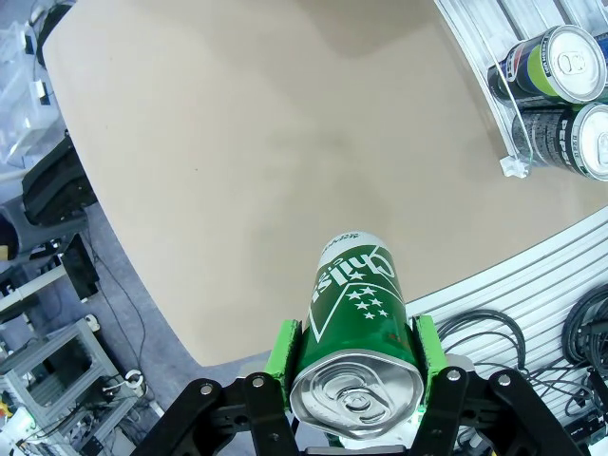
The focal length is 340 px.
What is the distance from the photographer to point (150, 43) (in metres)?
0.356

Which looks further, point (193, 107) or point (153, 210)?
point (153, 210)

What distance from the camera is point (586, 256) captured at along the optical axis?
44.8 centimetres

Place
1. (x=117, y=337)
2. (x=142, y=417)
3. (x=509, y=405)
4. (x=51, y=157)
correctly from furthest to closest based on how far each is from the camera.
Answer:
(x=142, y=417)
(x=117, y=337)
(x=51, y=157)
(x=509, y=405)

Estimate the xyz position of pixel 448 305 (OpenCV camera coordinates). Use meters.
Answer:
(0.243, 0.122, 0.530)

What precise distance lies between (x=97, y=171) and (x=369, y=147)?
1.220 ft

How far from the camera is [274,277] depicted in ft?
1.365

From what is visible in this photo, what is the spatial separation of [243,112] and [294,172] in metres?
0.088

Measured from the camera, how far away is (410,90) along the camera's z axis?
319 millimetres

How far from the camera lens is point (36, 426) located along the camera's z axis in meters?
1.110

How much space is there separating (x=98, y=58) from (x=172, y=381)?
6.088 ft

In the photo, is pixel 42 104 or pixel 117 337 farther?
pixel 117 337

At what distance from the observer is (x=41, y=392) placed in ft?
5.572

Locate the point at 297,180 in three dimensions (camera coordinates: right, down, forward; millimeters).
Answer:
(-6, -56, 373)

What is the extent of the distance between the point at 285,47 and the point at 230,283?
0.291m

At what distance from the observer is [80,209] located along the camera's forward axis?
153.5cm

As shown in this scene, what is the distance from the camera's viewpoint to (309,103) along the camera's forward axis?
0.345 metres

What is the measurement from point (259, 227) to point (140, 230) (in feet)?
0.587

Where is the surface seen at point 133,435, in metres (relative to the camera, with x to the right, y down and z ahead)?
(-1.311, 1.577, 2.110)

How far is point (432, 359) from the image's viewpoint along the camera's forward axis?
0.108 metres

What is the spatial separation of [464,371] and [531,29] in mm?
358

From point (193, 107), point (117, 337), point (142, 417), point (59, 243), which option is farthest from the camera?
point (142, 417)
